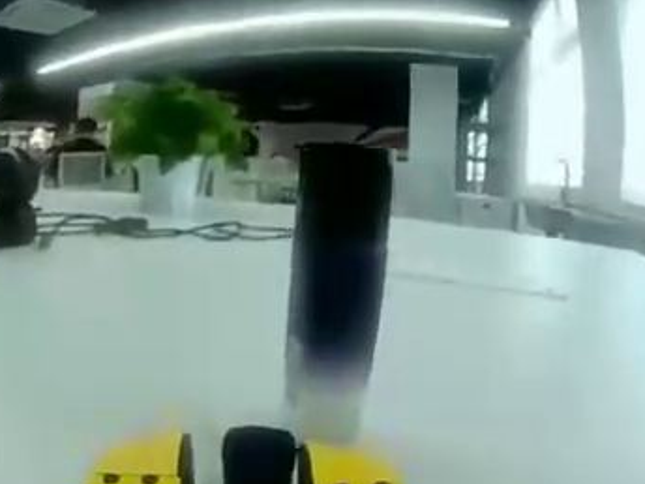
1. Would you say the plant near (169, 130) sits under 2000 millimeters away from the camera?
yep
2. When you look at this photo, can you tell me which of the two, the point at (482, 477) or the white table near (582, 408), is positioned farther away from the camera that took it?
white table near (582, 408)
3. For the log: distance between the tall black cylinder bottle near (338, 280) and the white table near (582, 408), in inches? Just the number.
6.8
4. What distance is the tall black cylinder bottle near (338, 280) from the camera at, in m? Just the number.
0.142
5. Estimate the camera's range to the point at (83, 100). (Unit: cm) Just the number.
385.1
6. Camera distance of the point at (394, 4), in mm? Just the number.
3107
